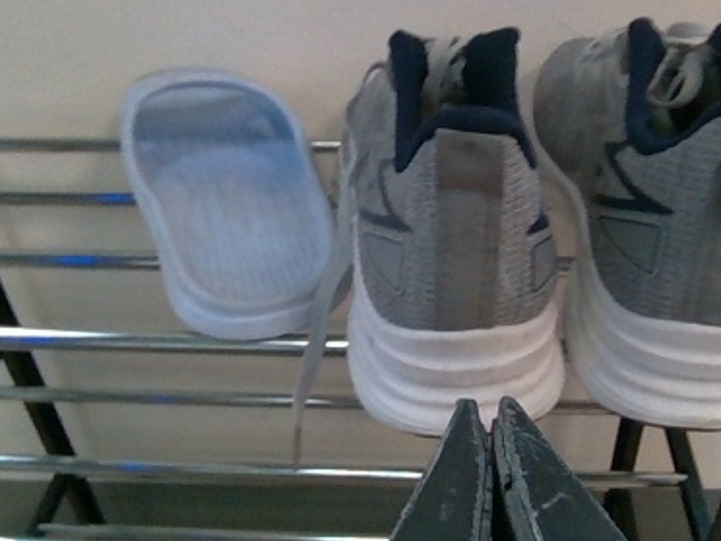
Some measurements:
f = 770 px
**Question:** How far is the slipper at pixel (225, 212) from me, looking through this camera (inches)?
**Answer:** 15.0

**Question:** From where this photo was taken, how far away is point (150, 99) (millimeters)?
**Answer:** 415

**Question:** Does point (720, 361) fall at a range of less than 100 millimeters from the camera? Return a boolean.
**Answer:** false

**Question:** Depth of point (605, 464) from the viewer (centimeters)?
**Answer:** 70.5

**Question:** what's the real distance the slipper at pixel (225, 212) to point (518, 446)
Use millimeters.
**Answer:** 311

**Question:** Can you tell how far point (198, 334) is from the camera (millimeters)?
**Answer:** 336

